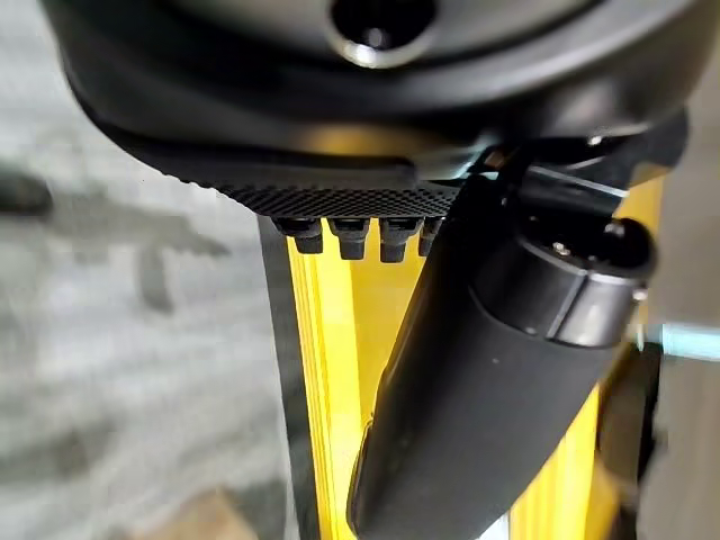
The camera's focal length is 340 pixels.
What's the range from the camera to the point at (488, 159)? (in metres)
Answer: 0.06
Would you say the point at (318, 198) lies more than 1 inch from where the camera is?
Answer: yes
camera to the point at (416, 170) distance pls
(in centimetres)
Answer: 7
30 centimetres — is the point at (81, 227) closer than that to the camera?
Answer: no
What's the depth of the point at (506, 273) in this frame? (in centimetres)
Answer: 7
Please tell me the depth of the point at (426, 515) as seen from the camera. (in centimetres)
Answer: 10
